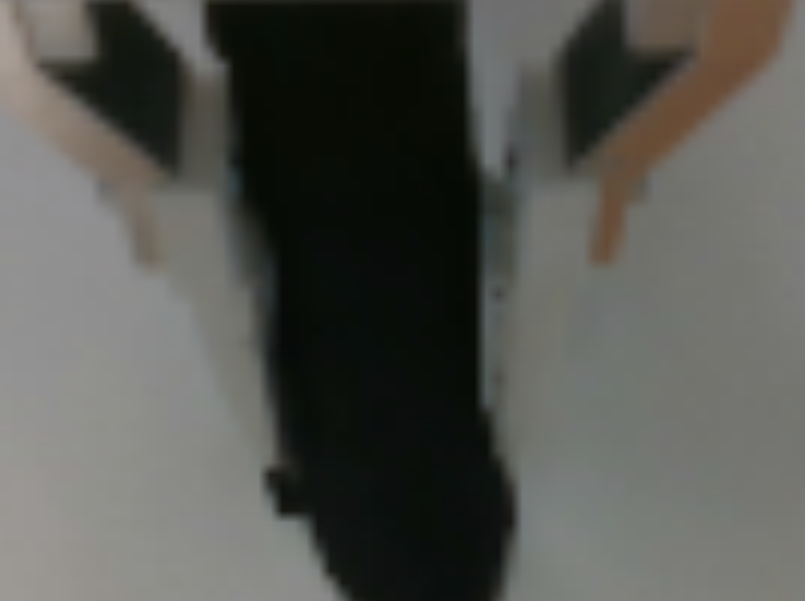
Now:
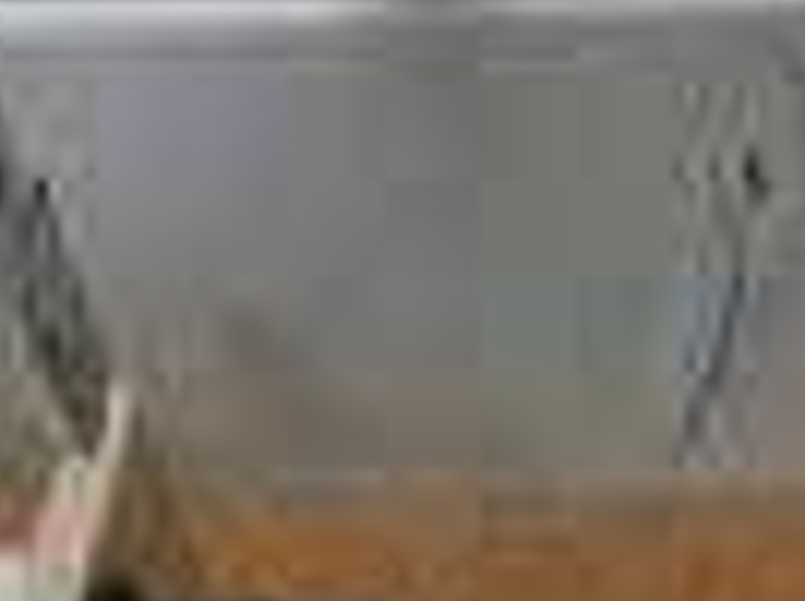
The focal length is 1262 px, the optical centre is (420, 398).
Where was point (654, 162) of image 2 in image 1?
out of view
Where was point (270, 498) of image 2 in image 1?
out of view
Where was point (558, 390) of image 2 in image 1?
out of view
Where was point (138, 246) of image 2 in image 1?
out of view
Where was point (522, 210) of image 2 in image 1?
out of view
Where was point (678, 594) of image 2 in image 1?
out of view
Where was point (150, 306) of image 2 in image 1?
out of view
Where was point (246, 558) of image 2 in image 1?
out of view
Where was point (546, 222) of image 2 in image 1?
out of view
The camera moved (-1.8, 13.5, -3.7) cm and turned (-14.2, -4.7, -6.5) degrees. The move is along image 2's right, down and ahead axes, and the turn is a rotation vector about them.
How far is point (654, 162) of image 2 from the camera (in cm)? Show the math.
In image 1: out of view, so can't triangulate
Depth ≈ 40.1 cm
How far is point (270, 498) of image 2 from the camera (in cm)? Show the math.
In image 1: out of view, so can't triangulate
Depth ≈ 55.5 cm
